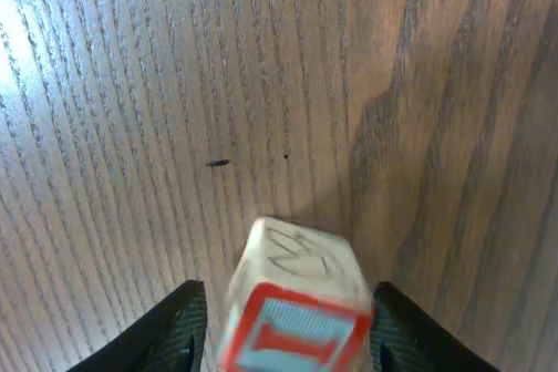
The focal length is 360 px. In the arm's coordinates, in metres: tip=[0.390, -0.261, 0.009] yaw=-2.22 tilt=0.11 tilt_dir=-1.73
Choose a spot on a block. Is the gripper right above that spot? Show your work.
Block: pixel (300, 299)
Where the gripper would land: (281, 300)
Gap right in the image ≈ 0.004 m
Gap up in the image ≈ 0.007 m
Image right, in the arm's axes = (cos(yaw), sin(yaw)) = (cos(-2.22), sin(-2.22)) = (-0.605, -0.797)
Image up, in the arm's axes = (-sin(yaw), cos(yaw)) = (0.797, -0.605)
Move = gap right × image right + gap up × image up = 0.004 × (-0.605, -0.797) + 0.007 × (0.797, -0.605) = (0.003, -0.007) m
Goal = tip + move = (0.390, -0.261) + (0.003, -0.007) = (0.393, -0.268) m
Distance to move = √(0.003² + (-0.007)²) = 0.008 m
Lined up (within 0.02 m)? 0.008 < 0.02, so yes
